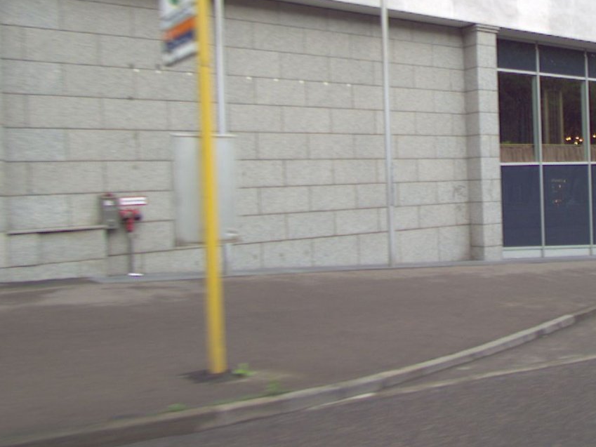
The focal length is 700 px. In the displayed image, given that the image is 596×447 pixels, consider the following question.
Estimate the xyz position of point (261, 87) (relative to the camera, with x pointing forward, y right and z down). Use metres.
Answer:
(12.39, -0.61, -2.30)

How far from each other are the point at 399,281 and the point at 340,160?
11.7 feet

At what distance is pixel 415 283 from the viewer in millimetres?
10272

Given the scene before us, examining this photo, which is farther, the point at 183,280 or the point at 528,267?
the point at 528,267

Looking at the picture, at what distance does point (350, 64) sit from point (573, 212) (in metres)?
7.32

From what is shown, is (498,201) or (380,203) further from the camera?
(498,201)

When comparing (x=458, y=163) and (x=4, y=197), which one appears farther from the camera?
(x=458, y=163)

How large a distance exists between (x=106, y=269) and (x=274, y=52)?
15.0ft

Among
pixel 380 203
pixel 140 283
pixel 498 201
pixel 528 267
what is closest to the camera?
pixel 140 283

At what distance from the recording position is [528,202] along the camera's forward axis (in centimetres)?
1603

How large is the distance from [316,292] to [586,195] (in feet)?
34.8

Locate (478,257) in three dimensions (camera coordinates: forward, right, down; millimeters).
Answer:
(14568, 3872, 717)

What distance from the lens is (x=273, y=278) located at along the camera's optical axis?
10227 millimetres

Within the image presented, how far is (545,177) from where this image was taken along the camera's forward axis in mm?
16208

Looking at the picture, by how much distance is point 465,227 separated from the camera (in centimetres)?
1484

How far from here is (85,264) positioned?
10.6 m

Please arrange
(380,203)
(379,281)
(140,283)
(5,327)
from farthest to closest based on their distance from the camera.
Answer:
(380,203) → (379,281) → (140,283) → (5,327)

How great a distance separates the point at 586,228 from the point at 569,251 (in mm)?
858

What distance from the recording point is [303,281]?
10081mm

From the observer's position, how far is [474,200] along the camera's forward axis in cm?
1478

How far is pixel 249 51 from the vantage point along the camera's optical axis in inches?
484

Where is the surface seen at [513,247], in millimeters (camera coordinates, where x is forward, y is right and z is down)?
(15641, 4991, 538)

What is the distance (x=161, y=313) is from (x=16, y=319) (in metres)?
1.36
